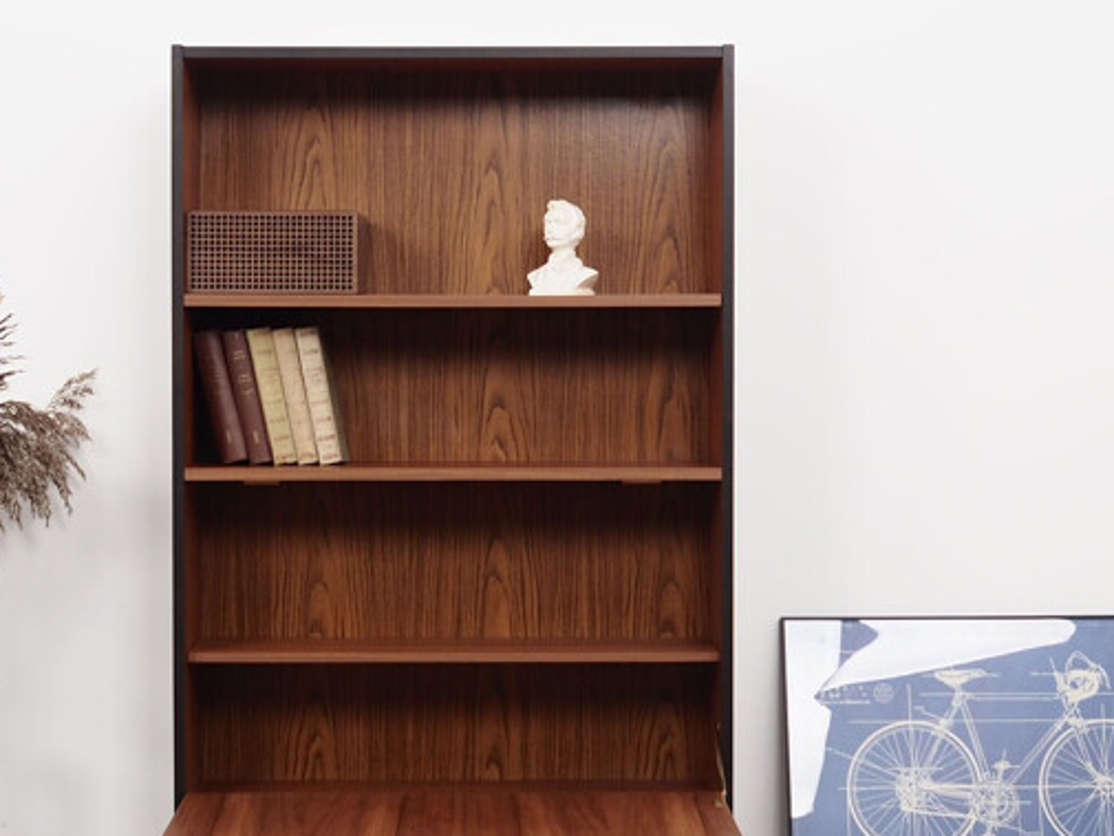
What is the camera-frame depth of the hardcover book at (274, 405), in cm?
384.6
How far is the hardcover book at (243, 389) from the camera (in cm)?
384.0
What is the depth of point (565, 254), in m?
3.90
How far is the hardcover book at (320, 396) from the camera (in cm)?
386.3
